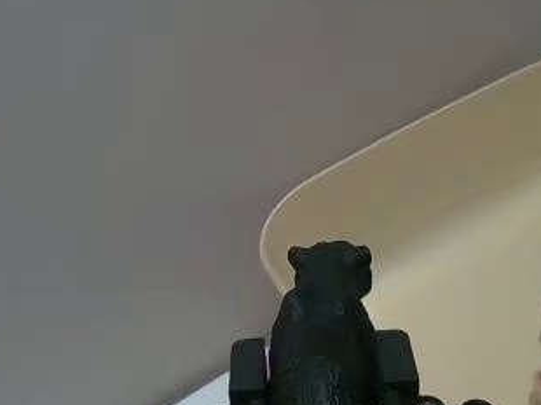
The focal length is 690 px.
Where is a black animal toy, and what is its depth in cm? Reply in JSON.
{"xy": [325, 309], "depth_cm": 17.0}
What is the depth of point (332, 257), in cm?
18.2
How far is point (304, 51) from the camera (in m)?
0.311
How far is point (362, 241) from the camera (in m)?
0.355
